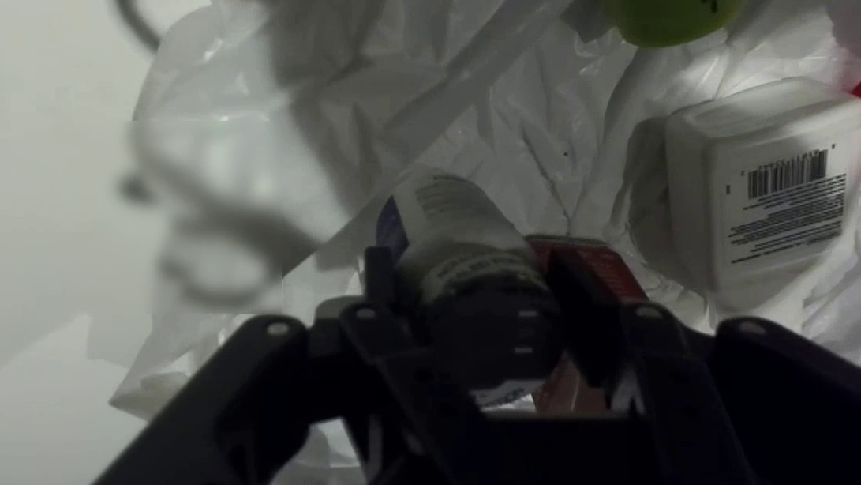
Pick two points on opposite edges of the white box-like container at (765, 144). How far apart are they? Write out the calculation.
Physical size ≈ 7.4 cm
Edge pixels: (746, 91), (798, 271)
Size in the image = √((798 - 746)² + (271 - 91)²) = 187 px
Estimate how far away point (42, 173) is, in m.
0.235
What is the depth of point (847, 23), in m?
0.206
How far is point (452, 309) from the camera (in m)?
0.139
